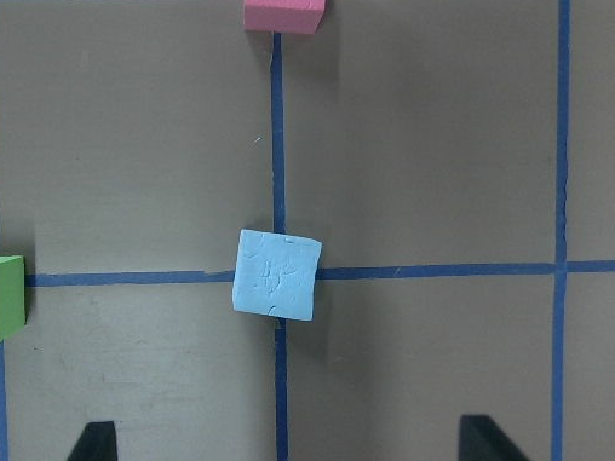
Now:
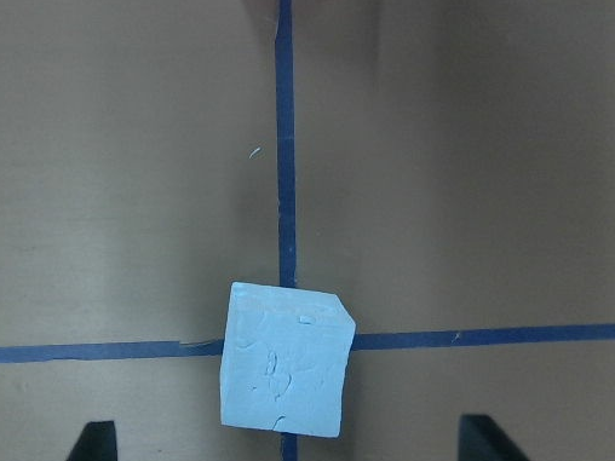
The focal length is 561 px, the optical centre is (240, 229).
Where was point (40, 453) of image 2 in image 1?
[103, 352]
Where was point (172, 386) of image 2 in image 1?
[198, 304]
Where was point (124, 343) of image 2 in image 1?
[165, 271]
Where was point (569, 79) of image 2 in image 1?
[467, 93]
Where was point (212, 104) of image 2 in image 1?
[228, 108]
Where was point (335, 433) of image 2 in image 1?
[309, 318]
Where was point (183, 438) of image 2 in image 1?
[205, 342]
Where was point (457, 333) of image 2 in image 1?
[397, 268]
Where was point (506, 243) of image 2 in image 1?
[429, 204]
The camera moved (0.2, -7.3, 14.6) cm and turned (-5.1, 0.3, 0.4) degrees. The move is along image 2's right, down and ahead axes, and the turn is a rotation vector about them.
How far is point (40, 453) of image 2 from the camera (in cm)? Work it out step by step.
Match in image 1: (103, 352)
Lens distortion: small
Corrected for the turn = (103, 352) rotated by (5.1, -0.3, -0.4) degrees = (103, 302)
Parallax in y = 302 - 453 = -151 px
Pixels from centre = 302 - 229 = 73 px
Depth = (focal length * move down - pixels from centre * move ahead) / parallax = (561 * (-7.3) - 73 * 14.6) / (-151) = (-4095.3 - 1065.8) / (-151) = -5161.1 / (-151) = 34.2 cm
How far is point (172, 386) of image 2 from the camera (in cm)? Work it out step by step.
Match in image 1: (198, 304)
Lens distortion: small
Corrected for the turn = (198, 304) rotated by (5.1, -0.3, -0.4) degrees = (196, 254)
Parallax in y = 254 - 386 = -132 px
Pixels from centre = 254 - 229 = 25 px
Depth = (focal length * move down - pixels from centre * move ahead) / parallax = (561 * (-7.3) - 25 * 14.6) / (-132) = (-4095.3 - 365) / (-132) = -4460.3 / (-132) = 33.8 cm
